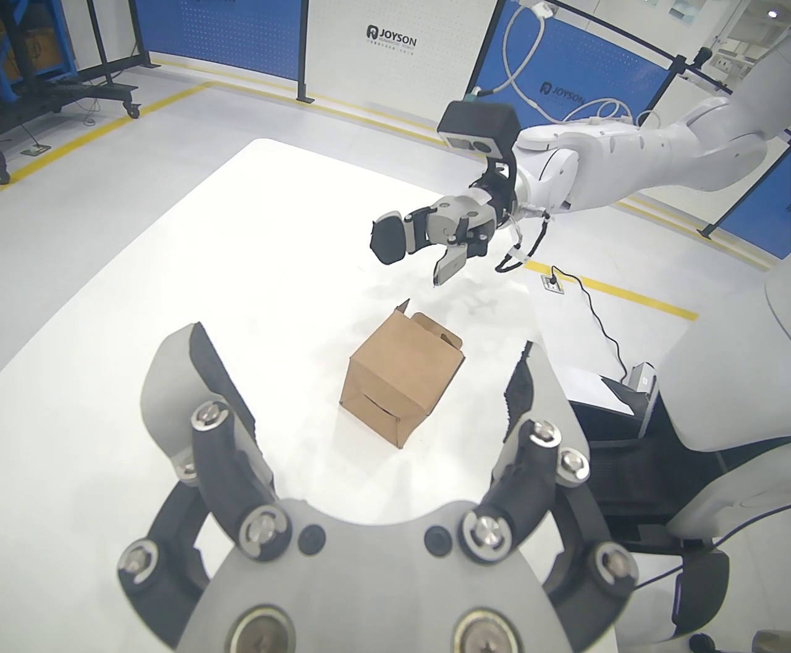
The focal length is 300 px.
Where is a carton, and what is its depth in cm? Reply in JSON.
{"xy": [400, 383], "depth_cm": 23.8}
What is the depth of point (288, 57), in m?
2.432
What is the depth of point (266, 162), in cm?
57.6
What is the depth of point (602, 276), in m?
1.869
